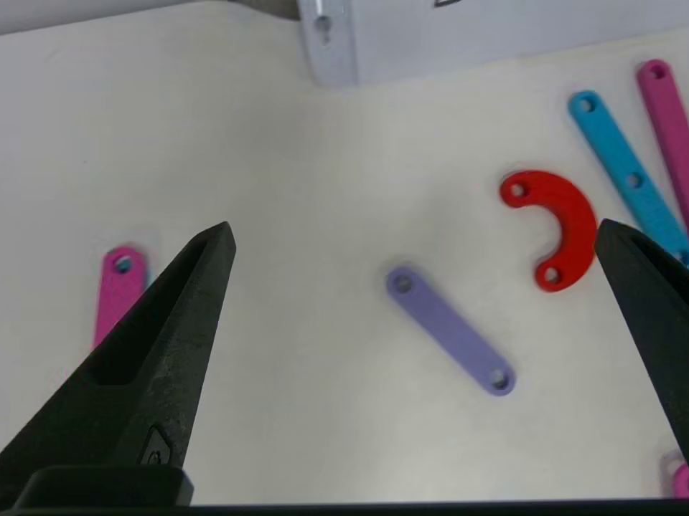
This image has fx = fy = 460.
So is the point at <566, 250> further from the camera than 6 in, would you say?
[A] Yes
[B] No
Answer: A
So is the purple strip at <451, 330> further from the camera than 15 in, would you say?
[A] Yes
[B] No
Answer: B
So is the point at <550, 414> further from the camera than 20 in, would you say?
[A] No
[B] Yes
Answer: A
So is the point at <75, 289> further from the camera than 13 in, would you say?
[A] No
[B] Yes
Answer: A
